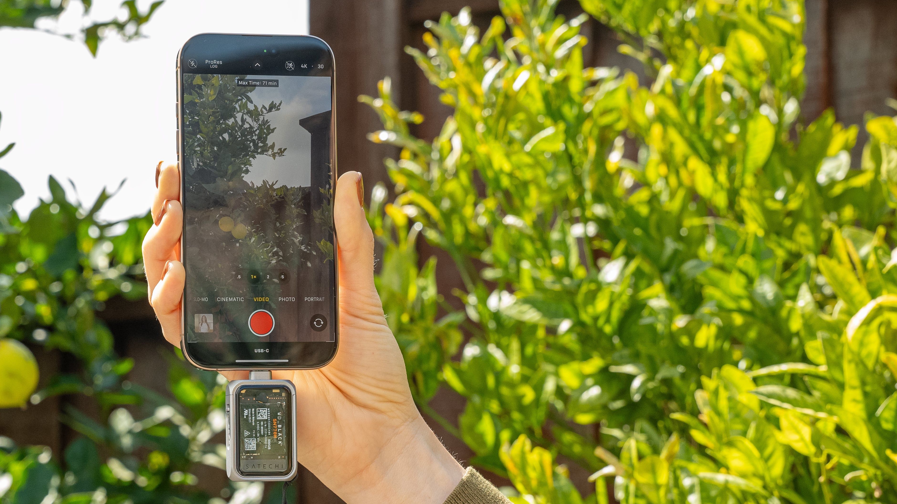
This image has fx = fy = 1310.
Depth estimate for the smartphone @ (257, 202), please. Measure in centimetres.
I'd say 61 cm.

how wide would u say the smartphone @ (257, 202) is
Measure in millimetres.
Around 69 mm across.

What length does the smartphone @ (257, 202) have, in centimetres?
Roughly 15 cm at its longest.

